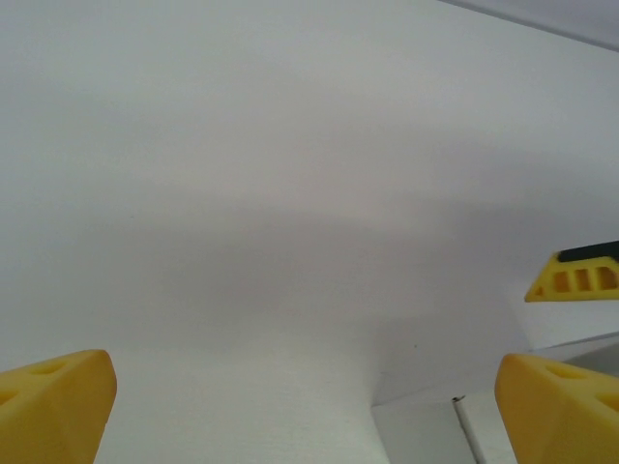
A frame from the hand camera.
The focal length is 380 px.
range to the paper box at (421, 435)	261 mm.
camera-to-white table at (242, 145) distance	316 mm.
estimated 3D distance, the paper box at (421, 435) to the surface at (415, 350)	57 mm.
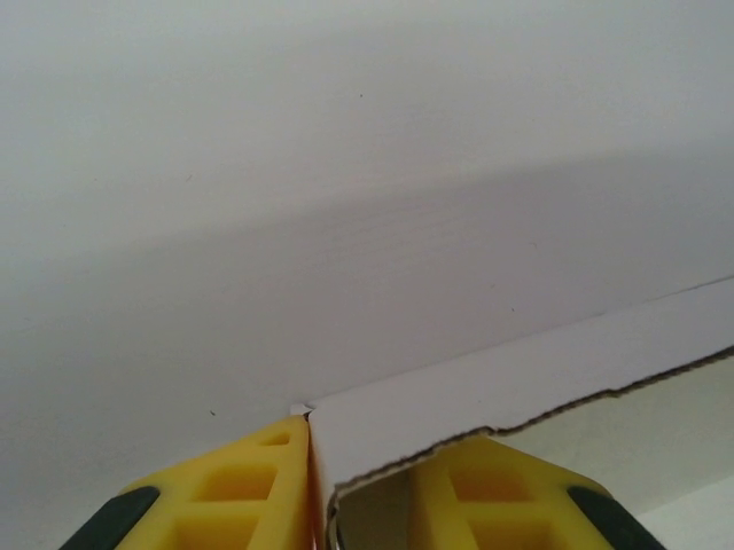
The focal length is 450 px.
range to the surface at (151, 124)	199 mm.
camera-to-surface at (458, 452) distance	75 mm.
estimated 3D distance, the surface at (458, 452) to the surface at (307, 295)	125 mm.
